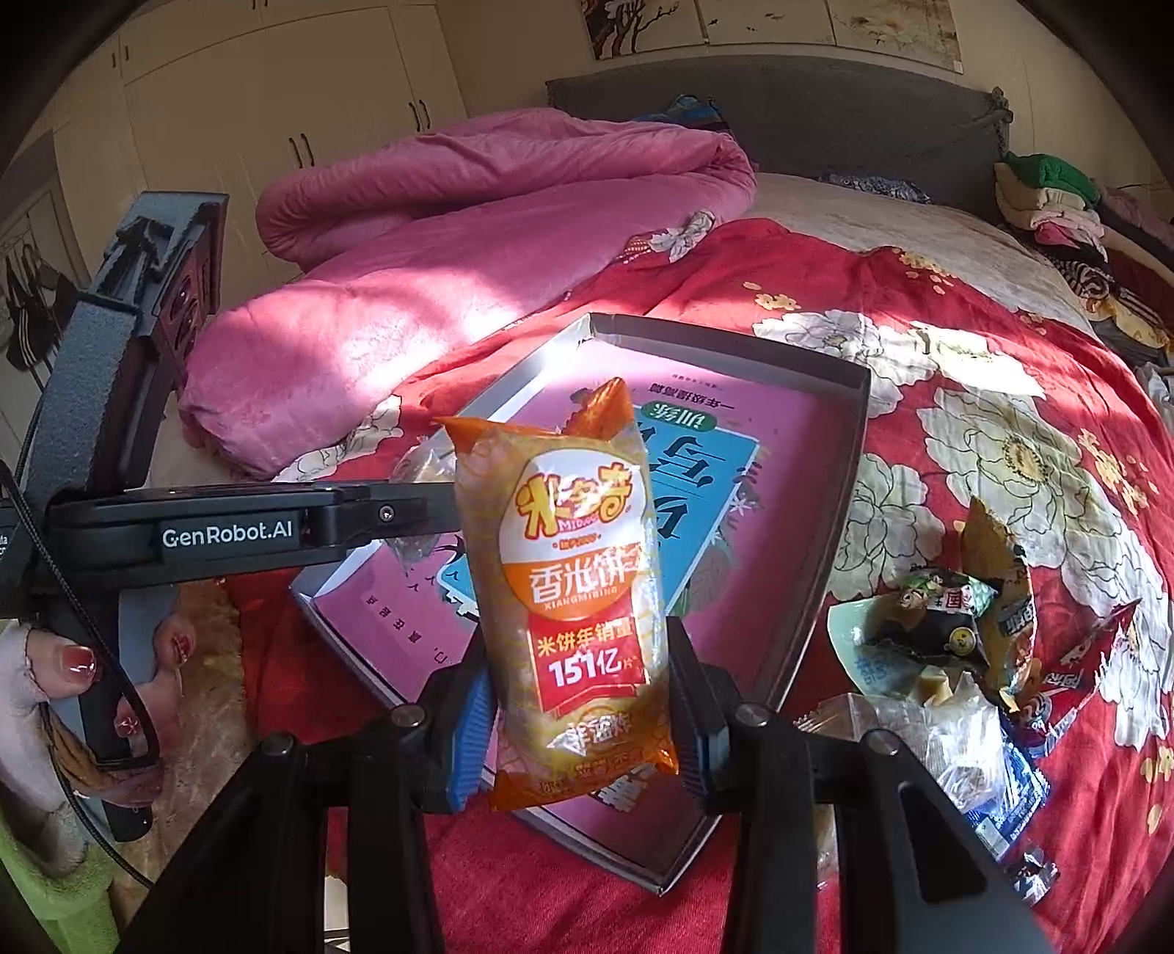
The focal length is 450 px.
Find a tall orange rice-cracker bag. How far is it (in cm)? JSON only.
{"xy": [556, 511], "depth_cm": 8.9}
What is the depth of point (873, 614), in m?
0.152
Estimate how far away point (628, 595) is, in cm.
9.3
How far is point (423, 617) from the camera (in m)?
0.213
